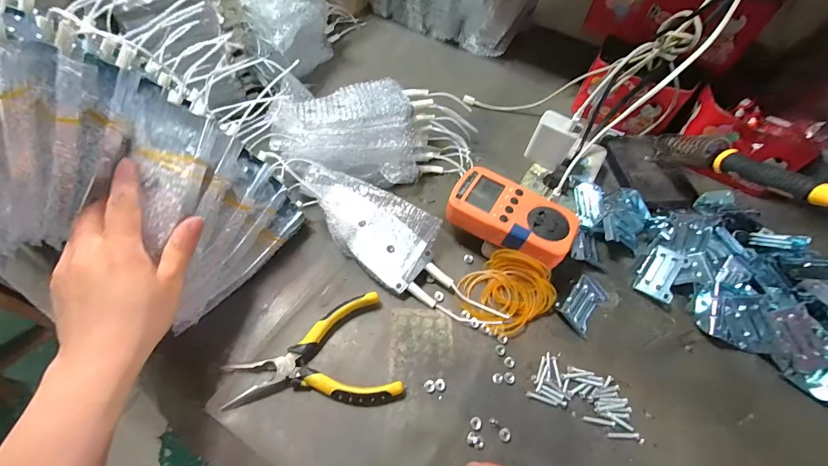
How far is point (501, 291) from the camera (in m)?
0.341
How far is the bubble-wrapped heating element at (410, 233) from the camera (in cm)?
37.4
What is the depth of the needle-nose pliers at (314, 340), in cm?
31.9
